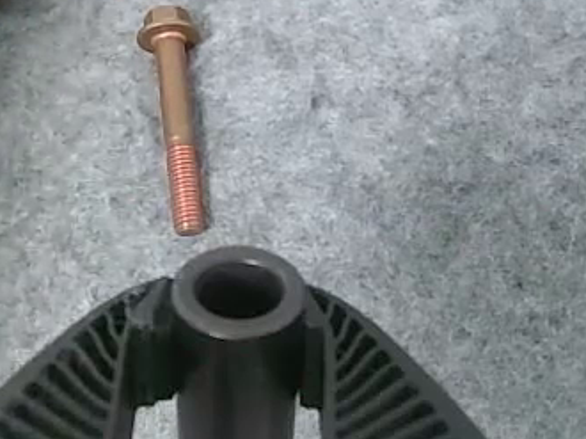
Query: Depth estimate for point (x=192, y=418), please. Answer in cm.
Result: 12.8 centimetres from the camera.
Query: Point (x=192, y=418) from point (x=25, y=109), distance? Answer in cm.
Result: About 16.9 centimetres.
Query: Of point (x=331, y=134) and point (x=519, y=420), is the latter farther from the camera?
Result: no
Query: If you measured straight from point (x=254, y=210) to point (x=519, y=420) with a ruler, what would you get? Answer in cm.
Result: Around 9.1 centimetres, point to point.
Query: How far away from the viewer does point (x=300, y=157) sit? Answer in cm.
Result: Estimated at 24.1 centimetres.
